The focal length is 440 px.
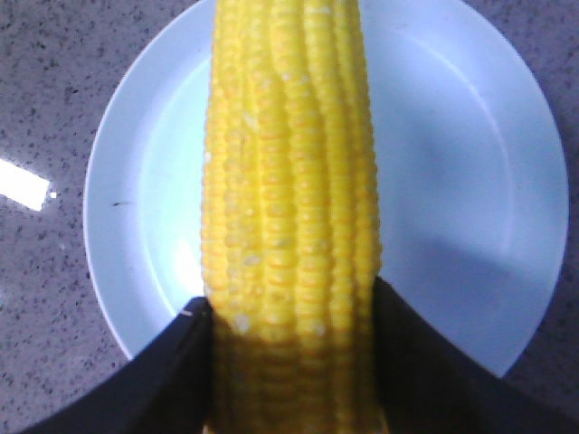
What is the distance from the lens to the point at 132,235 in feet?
0.654

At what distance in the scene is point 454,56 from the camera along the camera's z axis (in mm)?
171

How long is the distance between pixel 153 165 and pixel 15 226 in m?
0.083

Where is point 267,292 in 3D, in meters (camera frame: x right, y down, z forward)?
(-0.004, 0.019, 0.098)

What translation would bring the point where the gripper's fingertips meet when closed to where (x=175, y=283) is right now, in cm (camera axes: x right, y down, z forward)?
(-5.2, 0.2, 8.0)

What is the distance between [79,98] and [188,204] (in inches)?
3.28

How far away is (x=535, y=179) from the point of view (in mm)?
156

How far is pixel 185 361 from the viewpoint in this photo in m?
0.088

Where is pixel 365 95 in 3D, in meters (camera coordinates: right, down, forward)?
(0.020, -0.028, 0.114)

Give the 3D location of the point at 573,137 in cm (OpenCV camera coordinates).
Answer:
(10.8, -2.6, 16.9)

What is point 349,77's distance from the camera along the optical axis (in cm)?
10.9

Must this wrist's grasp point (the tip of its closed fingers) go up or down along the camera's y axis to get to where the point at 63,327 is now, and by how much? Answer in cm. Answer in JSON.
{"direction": "down", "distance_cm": 2.5}

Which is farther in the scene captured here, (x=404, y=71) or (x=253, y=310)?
(x=404, y=71)

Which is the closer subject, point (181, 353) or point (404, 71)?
point (181, 353)

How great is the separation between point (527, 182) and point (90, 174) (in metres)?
0.172

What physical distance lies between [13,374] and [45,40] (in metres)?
0.168

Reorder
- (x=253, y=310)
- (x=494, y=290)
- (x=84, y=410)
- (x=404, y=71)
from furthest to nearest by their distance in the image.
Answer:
(x=404, y=71) > (x=494, y=290) > (x=253, y=310) > (x=84, y=410)

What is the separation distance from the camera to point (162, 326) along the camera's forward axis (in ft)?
0.626

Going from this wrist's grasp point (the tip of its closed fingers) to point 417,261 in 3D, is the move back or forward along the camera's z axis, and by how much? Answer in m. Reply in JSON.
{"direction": "forward", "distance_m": 0.059}

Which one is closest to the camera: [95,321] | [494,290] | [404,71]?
[494,290]

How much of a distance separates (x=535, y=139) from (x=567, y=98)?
0.103 feet

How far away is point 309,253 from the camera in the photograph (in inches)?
3.88

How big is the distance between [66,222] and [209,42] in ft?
0.363

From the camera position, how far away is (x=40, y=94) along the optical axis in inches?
9.02

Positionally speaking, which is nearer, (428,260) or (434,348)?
(434,348)

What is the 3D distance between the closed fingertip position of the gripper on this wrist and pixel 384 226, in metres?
0.076

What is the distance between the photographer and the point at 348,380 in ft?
0.321
